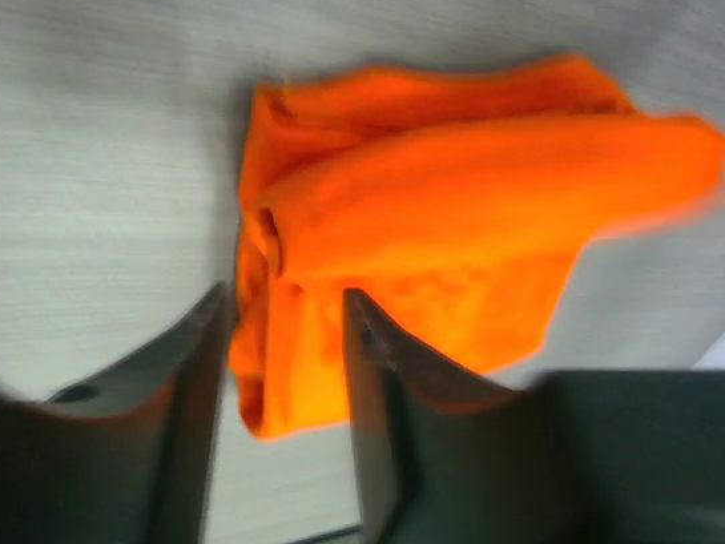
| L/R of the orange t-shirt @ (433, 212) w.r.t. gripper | right |
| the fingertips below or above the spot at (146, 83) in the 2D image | below |
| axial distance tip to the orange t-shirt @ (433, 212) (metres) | 0.046 |
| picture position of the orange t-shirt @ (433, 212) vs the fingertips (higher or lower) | higher |
